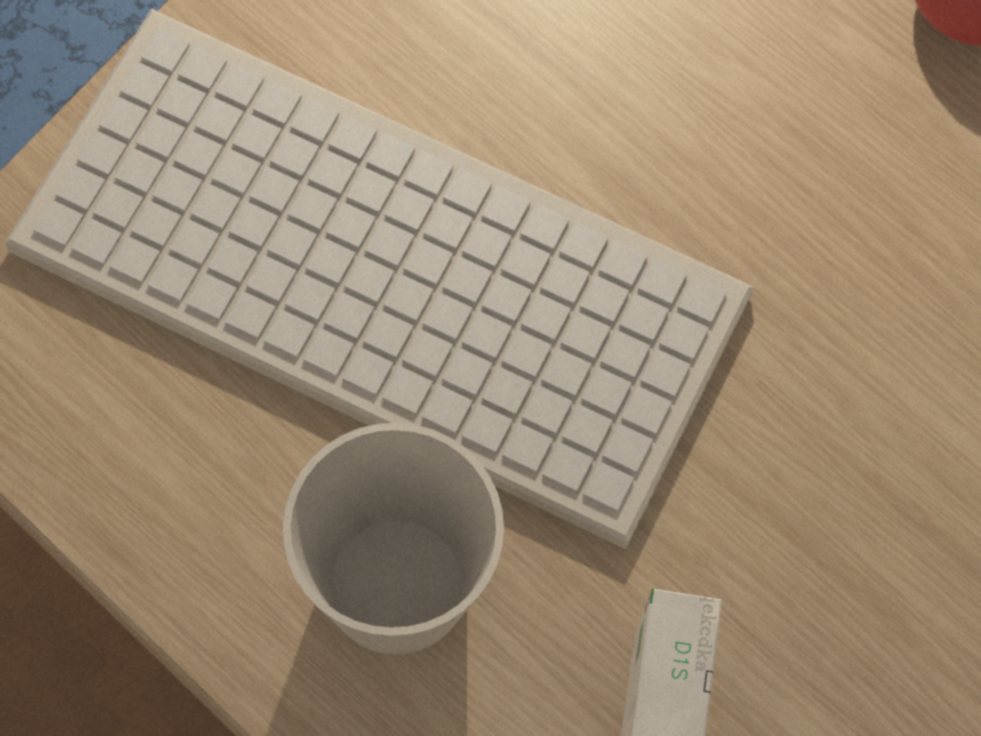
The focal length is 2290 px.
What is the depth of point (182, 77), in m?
1.026
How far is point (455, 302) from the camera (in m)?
0.990
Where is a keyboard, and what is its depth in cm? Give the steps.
Pixel: (384, 273)
Opposite edges: (79, 123), (690, 418)
Size in the image = √((690 - 79)² + (418 - 123)²) = 678 px
Physical size ≈ 30.1 cm
Depth = focal length · physical size / size in the image = 2290 · 30.1 / 678 = 101.7 cm
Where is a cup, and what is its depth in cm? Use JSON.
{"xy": [393, 534], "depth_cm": 96.7}
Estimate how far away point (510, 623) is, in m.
0.959
